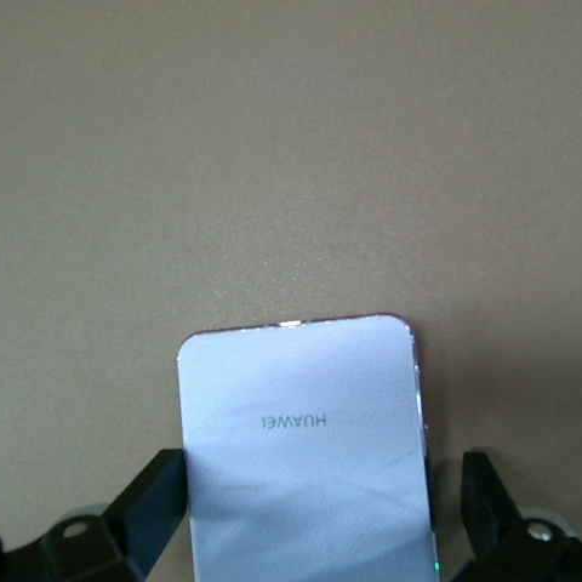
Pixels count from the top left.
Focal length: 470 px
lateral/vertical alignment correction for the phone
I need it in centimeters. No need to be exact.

Approximately 1 cm left and 2 cm up.

